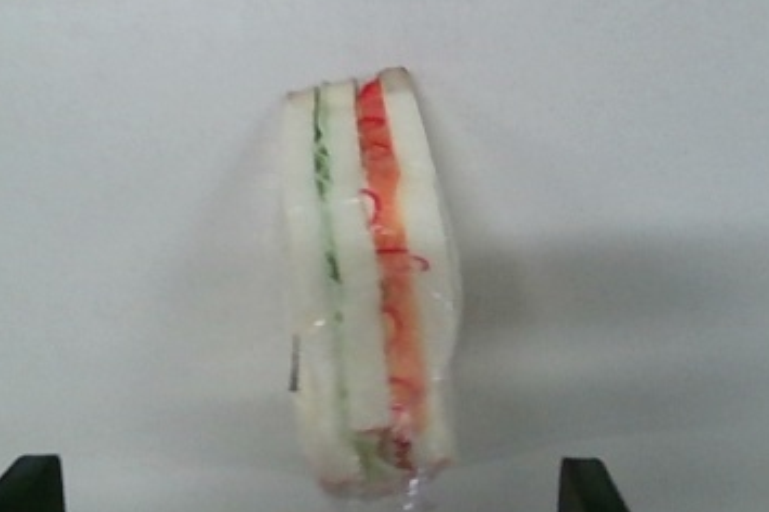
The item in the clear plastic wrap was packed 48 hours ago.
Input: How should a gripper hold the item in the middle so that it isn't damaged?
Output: Gently, without squashing it
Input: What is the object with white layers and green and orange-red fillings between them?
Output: A wrapped sandwich
Input: What forward distance along the gripper's pointing direction separates the fingertips from the spot at pixel (74, 103)? (Unit: cm) A rough figure will do.
Output: The spot at pixel (74, 103): 16 cm.
Input: sideways offset the spot at pixel (74, 103) vs gripper
(Unit: cm) A rough figure will do.
Output: Close to 10 cm to the left.
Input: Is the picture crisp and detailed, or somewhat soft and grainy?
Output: Somewhat soft and grainy
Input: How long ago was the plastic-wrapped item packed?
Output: 48 hours ago
